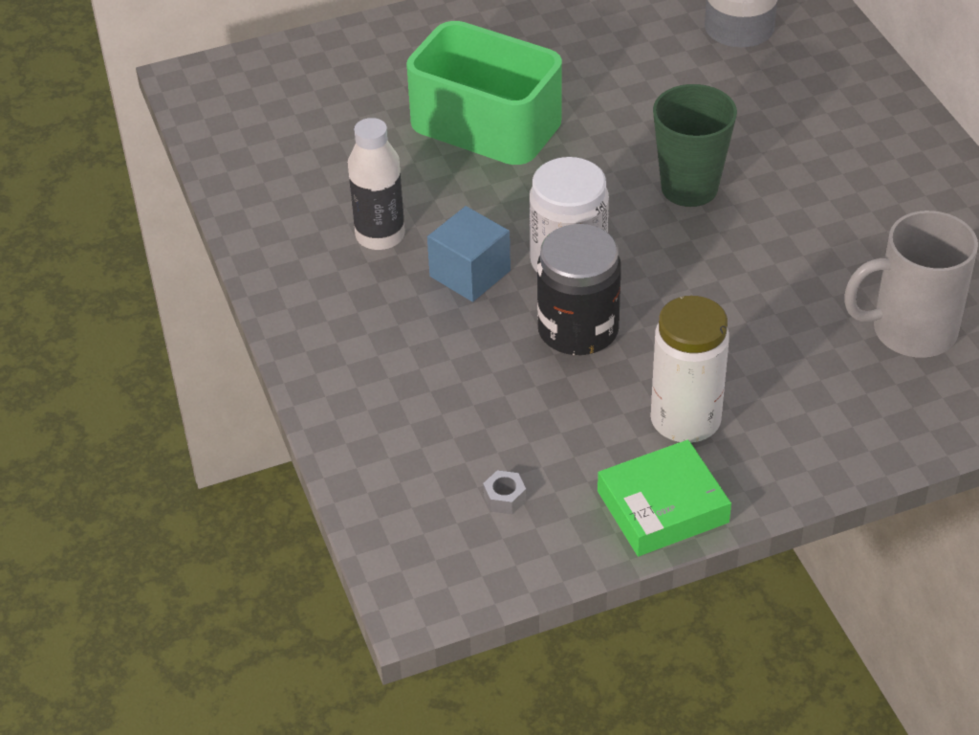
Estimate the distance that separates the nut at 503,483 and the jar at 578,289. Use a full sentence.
The segment joining the nut at 503,483 and the jar at 578,289 has a length of 0.6 ft.

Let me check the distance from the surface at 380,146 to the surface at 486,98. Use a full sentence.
A straight line from the surface at 380,146 to the surface at 486,98 would be 0.5 ft long.

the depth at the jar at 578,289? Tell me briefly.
The jar at 578,289 is at a depth of 5.5 ft.

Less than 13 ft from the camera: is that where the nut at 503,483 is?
Yes

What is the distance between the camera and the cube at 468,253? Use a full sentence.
In camera coordinates, the cube at 468,253 has a depth of 5.8 ft.

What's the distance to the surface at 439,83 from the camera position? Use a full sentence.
Looking through the camera, the surface at 439,83 is about 6.2 ft away.

